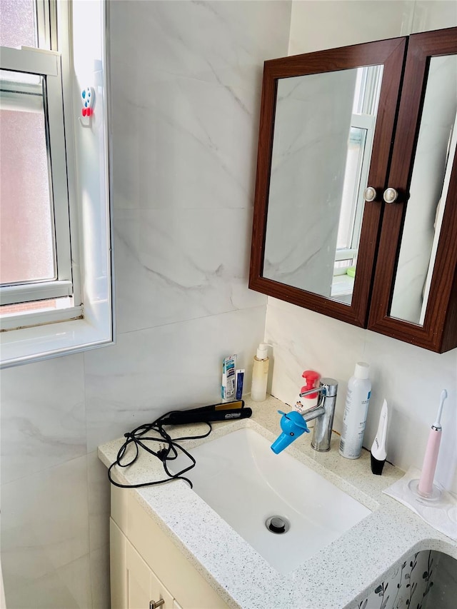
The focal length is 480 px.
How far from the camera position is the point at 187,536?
94 centimetres

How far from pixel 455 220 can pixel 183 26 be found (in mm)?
748

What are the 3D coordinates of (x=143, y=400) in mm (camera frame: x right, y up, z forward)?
(-224, -251, 1251)

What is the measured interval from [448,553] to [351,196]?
30.4 inches

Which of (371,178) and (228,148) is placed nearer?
(371,178)

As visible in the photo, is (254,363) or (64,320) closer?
(64,320)

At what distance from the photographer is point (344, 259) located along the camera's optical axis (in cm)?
109

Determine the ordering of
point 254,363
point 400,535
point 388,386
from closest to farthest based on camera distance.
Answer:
point 400,535 → point 388,386 → point 254,363

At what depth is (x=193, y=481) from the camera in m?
1.19

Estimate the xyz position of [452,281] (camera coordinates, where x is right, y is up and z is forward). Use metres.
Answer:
(0.42, 0.04, 0.90)

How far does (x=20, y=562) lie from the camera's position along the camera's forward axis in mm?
1134

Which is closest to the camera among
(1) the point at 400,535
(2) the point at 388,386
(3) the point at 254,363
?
(1) the point at 400,535

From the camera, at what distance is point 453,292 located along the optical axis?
0.91 meters

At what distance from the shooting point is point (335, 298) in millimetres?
1118

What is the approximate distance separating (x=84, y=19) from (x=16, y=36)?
17 cm

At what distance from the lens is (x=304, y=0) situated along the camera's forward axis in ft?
4.09

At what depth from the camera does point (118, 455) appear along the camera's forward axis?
1152mm

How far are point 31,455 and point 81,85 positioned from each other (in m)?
0.84

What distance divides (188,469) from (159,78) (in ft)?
2.97

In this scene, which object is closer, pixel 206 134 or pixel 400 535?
pixel 400 535

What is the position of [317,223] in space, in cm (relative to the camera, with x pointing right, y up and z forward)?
(22, 20, 117)

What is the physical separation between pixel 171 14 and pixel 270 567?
1174 mm

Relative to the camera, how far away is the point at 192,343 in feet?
4.31
